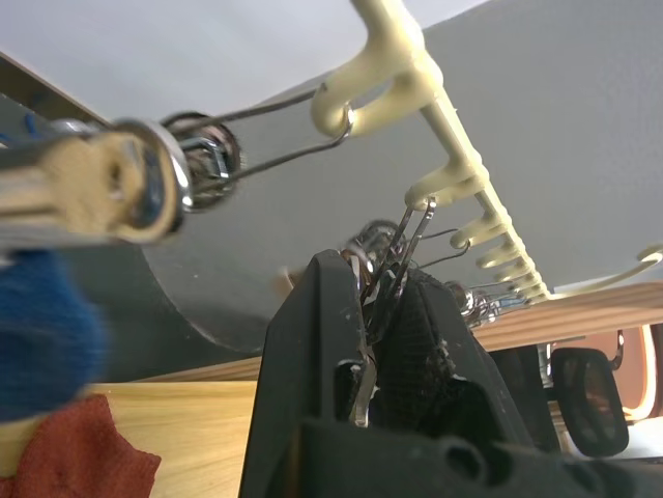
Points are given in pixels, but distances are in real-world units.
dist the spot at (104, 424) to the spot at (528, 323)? The distance is about 42.9 cm.
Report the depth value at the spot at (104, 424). Approximately 26.3 cm.
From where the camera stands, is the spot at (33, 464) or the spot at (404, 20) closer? That's the spot at (404, 20).
